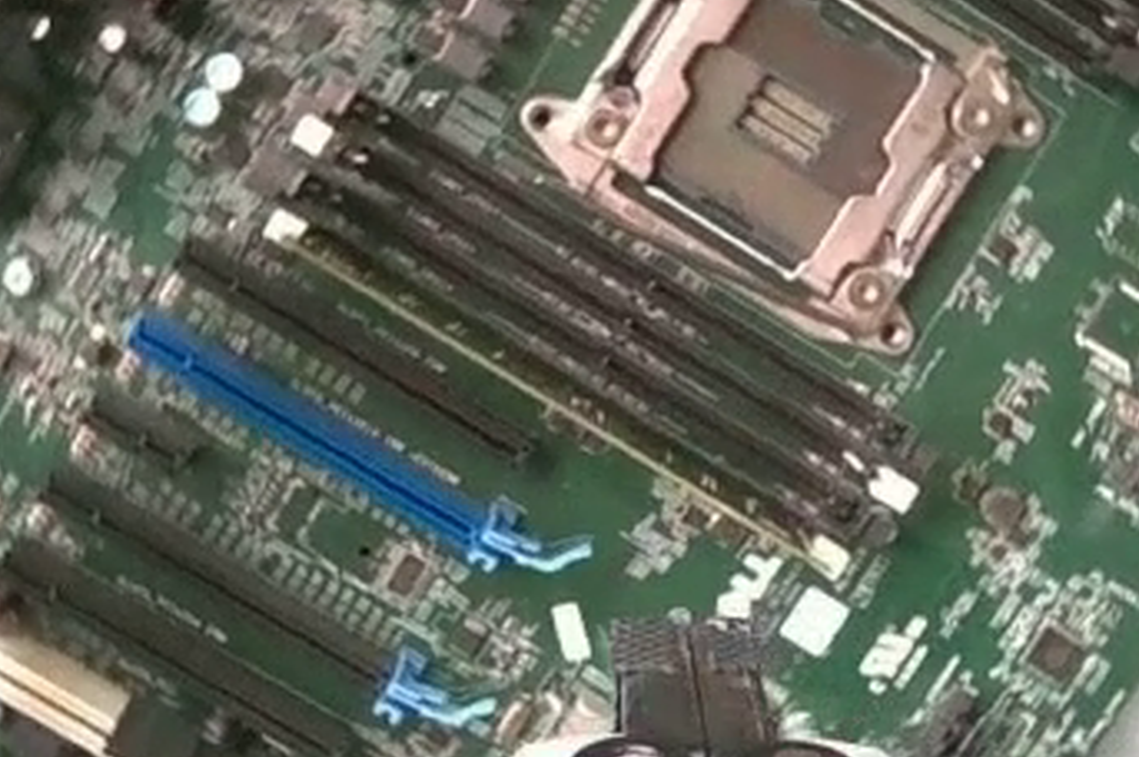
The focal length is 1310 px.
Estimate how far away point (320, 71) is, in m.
0.296
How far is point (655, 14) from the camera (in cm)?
29.3
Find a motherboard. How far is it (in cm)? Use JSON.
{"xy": [625, 180], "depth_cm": 29.7}
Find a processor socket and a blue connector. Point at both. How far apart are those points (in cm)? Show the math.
Processor socket: pixel (782, 121), depth: about 29.7 cm
Blue connector: pixel (214, 373), depth: about 29.1 cm
Gap across the image: about 13.9 cm
Depth gap = 29.7 - 29.1 = 0.6 cm
Straight-line distance = sqrt(gap across the image^2 + depth gap^2) = sqrt(13.9^2 + 0.6^2) = 13.9 cm
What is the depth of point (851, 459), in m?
0.297
